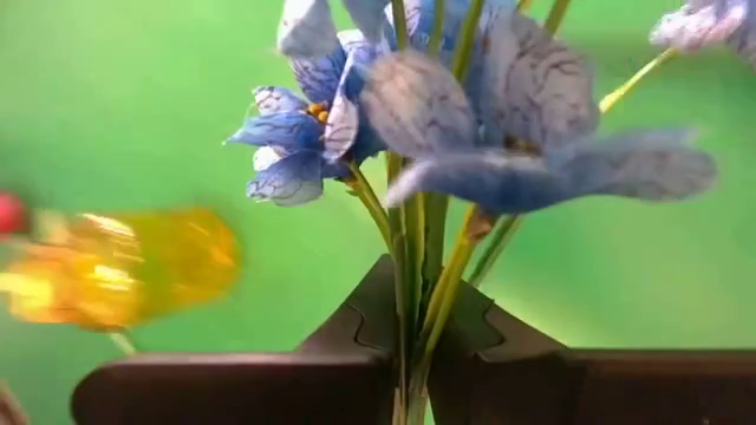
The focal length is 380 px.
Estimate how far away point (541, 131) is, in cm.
7.2
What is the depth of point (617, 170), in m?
0.073
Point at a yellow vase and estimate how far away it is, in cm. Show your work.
Location: (139, 265)
Edge pixels: (119, 215), (124, 325)
Size in the image = √((124 - 119)² + (325 - 215)²) = 110 px
Physical size ≈ 5.6 cm
Depth = focal length × physical size / size in the image = 380 × 5.6 / 110 = 19.3 cm
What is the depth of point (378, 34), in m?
0.085
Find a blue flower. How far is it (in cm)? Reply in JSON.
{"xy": [308, 135], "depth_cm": 9.2}
